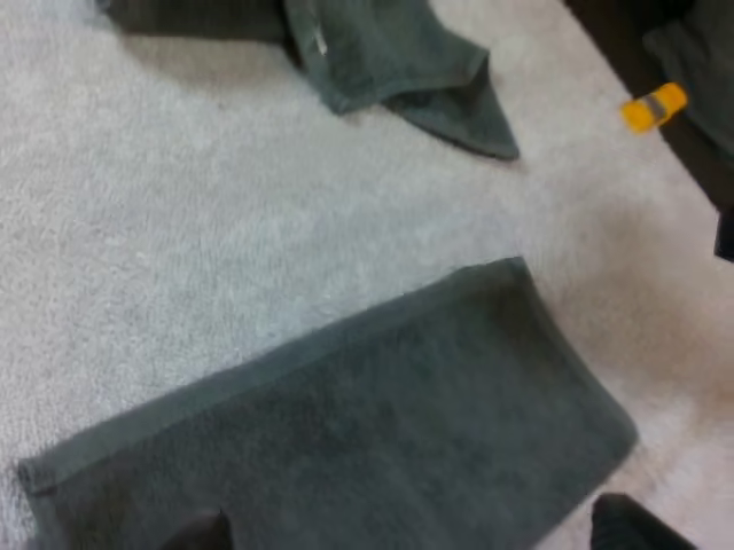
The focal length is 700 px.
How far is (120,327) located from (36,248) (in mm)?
45

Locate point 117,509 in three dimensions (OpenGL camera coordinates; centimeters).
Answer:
(-9.3, -7.9, -24.9)

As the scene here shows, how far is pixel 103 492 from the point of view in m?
0.249

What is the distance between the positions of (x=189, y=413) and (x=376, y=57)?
0.790 feet

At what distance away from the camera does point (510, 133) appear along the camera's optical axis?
1.507 feet

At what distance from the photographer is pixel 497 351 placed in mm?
370

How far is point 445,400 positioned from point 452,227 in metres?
0.110

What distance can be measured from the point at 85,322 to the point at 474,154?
25.6 centimetres

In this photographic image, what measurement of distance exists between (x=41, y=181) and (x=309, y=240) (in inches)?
4.74

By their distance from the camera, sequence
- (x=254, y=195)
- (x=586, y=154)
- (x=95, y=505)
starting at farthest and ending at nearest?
(x=586, y=154) → (x=254, y=195) → (x=95, y=505)

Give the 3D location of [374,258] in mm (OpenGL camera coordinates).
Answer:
(-4, 15, -365)

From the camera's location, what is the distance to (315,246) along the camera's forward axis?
0.349m

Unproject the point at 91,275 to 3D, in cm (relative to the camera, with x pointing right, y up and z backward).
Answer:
(-11.7, 0.5, -28.4)

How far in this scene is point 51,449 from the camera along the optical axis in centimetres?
24.7

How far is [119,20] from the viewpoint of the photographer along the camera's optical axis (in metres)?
0.346

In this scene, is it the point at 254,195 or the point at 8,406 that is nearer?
the point at 8,406

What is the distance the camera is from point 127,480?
0.836 feet

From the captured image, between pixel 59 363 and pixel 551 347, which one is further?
pixel 551 347

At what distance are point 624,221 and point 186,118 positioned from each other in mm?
305

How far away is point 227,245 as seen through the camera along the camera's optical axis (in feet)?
1.055

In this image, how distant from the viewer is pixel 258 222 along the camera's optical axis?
1.103 ft

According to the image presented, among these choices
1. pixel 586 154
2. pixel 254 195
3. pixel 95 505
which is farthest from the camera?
pixel 586 154
